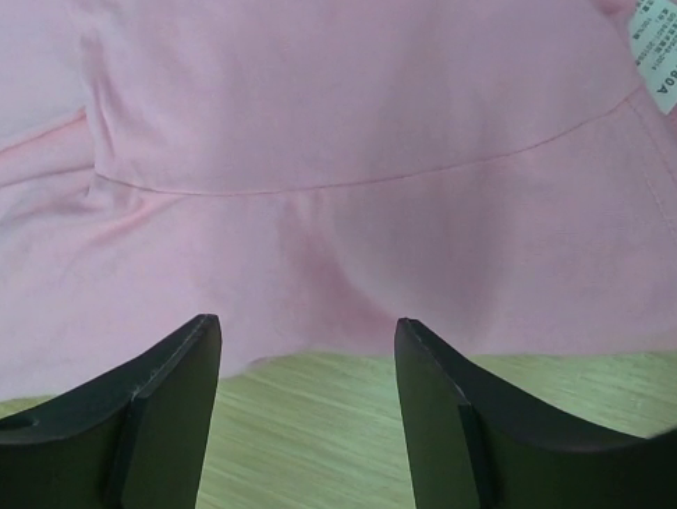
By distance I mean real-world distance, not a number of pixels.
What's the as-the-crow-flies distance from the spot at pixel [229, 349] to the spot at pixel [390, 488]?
9.5 centimetres or so.
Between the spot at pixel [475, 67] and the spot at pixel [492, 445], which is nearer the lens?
The spot at pixel [492, 445] sits closer.
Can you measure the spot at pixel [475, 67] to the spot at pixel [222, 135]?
Approximately 10.9 centimetres.
